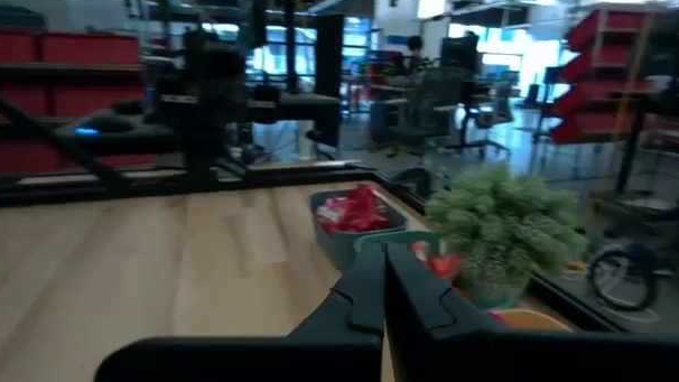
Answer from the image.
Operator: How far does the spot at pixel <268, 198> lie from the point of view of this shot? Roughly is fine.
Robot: It's 2 ft away.
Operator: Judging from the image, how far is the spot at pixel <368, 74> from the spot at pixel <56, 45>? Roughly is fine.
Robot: Somewhere around 11 ft.
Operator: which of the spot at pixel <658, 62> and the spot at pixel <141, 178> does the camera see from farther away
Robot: Farther: the spot at pixel <658, 62>
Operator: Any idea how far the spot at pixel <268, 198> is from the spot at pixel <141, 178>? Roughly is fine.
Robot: Straight line: 1 ft.
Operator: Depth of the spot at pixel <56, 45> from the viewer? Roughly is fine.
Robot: I'd say 7 ft.
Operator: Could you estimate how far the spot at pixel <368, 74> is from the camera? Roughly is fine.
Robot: 16 ft or so.
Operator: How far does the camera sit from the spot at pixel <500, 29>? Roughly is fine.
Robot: Close to 15 ft.
